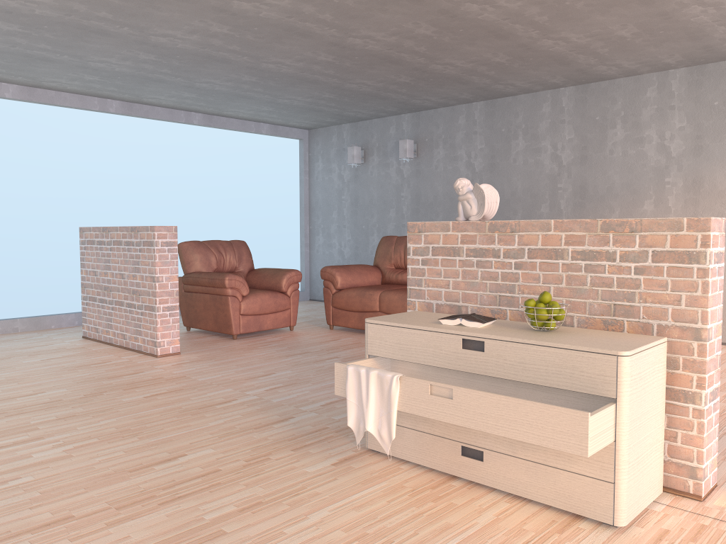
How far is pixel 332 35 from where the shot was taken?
4681mm

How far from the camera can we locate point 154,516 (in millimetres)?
2231

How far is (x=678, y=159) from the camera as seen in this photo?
18.8 feet

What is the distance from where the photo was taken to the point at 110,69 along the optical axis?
5664 mm

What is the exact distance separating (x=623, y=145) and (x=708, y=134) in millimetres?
739

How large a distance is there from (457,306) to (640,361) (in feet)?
3.40

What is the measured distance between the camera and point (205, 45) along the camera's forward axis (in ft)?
16.2

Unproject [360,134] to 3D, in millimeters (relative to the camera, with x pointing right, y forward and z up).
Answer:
(-33, 8373, 1827)

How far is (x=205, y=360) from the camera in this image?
4.92 meters

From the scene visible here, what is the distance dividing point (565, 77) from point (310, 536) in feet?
17.1

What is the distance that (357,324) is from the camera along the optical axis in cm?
616

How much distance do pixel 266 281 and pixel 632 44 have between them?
391 centimetres

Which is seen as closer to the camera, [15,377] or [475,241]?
[475,241]

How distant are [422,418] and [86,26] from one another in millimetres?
3721

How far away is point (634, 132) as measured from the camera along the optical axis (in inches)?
235

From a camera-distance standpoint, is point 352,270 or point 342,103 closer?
point 352,270

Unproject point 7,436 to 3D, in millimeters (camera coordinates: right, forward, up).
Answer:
(-1758, 3109, -815)

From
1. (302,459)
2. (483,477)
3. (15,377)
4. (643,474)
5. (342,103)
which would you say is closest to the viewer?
(643,474)

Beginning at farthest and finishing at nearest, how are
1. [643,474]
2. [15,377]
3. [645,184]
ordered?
[645,184] > [15,377] > [643,474]

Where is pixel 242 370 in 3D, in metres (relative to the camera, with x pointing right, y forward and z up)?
(-0.87, 4.57, -0.72)

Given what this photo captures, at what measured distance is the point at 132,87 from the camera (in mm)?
6361

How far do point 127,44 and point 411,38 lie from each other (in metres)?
2.22

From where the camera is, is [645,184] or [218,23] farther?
[645,184]
